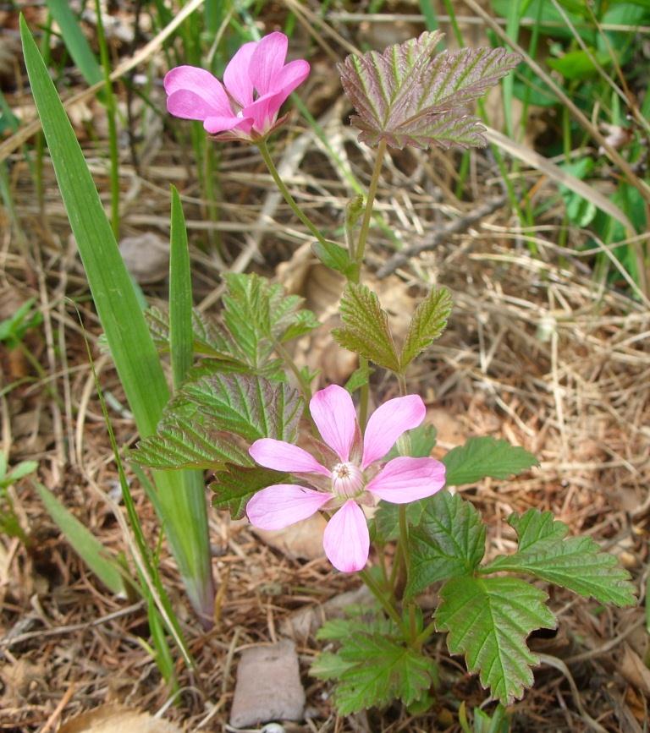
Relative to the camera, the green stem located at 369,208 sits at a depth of 214 millimetres.
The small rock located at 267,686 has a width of 15 millimetres.
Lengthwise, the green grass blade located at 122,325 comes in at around 122 millimetres.
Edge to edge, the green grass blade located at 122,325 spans 8 millimetres.
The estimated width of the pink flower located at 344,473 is 33 millimetres.
